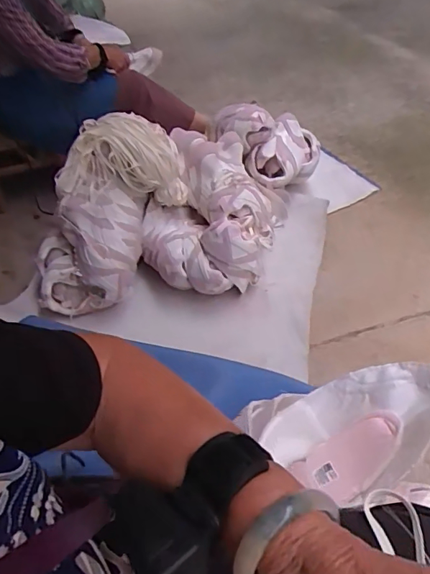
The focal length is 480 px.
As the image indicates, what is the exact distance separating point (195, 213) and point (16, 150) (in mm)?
580

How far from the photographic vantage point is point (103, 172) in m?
1.117

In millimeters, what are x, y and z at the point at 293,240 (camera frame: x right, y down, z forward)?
(218, -130, 1348)

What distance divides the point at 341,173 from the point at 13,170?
1031 mm

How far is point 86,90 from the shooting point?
1366 mm

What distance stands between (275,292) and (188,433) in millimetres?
970

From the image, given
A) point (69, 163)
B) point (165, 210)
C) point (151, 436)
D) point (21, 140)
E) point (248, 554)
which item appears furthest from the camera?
point (21, 140)

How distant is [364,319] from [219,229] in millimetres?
405

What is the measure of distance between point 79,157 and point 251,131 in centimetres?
49.1

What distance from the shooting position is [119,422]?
0.309 meters

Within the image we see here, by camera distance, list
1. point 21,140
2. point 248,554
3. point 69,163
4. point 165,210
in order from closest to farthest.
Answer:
1. point 248,554
2. point 69,163
3. point 165,210
4. point 21,140

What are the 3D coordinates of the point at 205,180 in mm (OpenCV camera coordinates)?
(-24, -264, 1196)

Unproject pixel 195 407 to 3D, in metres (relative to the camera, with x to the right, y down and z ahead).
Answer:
(-0.012, 0.076, 0.306)

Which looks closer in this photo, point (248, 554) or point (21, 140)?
point (248, 554)

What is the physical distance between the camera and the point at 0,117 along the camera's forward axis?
4.348ft

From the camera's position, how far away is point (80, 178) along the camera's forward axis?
1.102 metres

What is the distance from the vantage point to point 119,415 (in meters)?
0.311

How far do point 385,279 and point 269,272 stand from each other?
0.293m

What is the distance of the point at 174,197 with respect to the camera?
118.1 centimetres

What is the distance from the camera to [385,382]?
0.548 metres

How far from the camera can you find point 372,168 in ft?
5.463

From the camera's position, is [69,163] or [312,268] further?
[312,268]

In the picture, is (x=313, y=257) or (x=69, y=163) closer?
(x=69, y=163)
